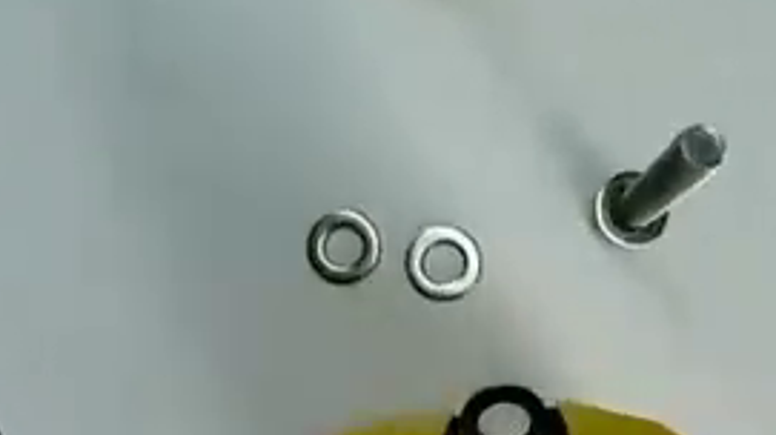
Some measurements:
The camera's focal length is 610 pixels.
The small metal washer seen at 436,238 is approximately 1.8 cm in width.
